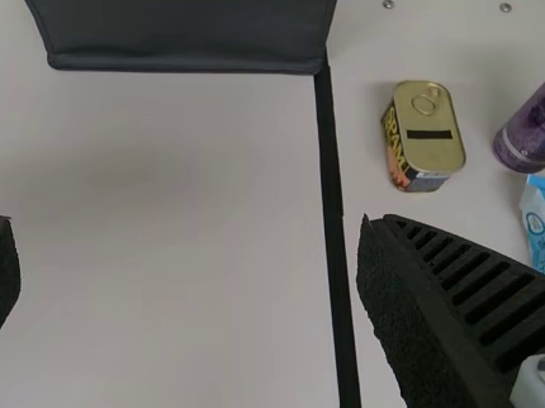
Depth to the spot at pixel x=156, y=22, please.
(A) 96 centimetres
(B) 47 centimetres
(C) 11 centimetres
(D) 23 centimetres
B

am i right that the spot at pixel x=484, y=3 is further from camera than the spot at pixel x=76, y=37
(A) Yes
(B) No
A

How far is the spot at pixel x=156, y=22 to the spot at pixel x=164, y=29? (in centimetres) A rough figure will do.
1 centimetre

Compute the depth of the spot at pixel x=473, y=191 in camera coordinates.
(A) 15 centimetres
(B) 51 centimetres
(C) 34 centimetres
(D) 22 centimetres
B

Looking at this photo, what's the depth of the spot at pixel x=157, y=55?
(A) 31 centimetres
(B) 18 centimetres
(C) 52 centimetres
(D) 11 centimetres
C

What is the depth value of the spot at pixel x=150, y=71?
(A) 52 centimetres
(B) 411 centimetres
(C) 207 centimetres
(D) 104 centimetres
A

